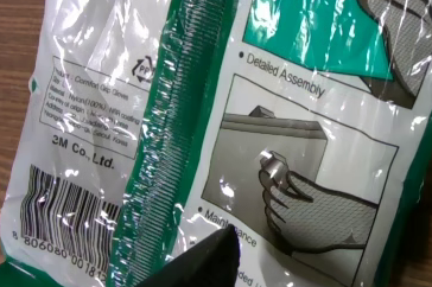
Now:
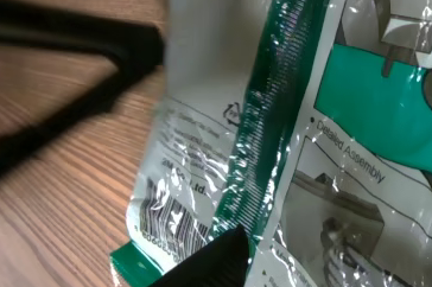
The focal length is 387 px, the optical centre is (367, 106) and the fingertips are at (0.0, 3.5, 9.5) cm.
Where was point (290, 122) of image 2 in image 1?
[216, 64]
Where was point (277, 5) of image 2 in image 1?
out of view
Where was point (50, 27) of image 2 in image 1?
out of view
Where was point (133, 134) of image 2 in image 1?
[3, 119]
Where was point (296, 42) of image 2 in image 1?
out of view
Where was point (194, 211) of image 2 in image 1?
[99, 191]
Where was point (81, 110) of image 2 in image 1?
out of view
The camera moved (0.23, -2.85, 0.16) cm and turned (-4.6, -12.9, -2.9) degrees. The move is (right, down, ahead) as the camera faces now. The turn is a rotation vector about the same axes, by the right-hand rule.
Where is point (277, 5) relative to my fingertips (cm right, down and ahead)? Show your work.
Same point in image 1: out of view, so can't triangulate
Estimated depth ≈ 10.7 cm
Right of the camera = (x - centre x) * depth / focal length = (277 - 367) * 10.7 / 387 = -2.5 cm
Down from the camera = (y - centre y) * depth / focal length = (5 - 106) * 10.7 / 387 = -2.8 cm
Offset = (right, down, depth) - fingertips = (-2.5, -2.8, 10.7) - (0.0, 3.5, 9.5) = (-2.5, -6.3, 1.2) cm
Between the fingers? no
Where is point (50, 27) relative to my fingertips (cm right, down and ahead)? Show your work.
Same point in image 1: out of view, so can't triangulate
Estimated depth ≈ 11.4 cm
Right of the camera ≈ -9.5 cm
Down from the camera ≈ -2.4 cm
Offset = (right, down, depth) - fingertips = (-9.5, -2.4, 11.4) - (0.0, 3.5, 9.5) = (-9.5, -5.9, 1.9) cm
Between the fingers? no
